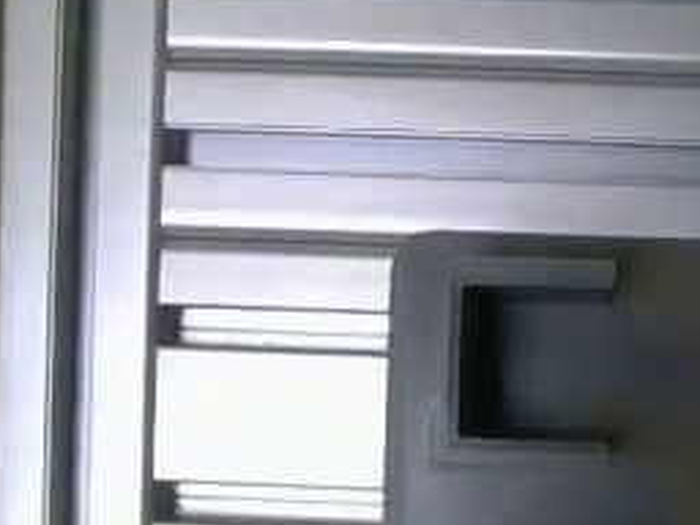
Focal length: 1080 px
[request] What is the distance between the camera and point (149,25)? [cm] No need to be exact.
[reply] Around 26 cm.
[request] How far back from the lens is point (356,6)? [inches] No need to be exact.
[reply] Around 10 in.
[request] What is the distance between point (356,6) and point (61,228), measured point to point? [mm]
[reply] Around 82 mm.
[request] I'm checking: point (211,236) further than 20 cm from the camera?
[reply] Yes.
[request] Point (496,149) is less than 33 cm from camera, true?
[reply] Yes.
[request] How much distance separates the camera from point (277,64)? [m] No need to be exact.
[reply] Around 0.26 m.
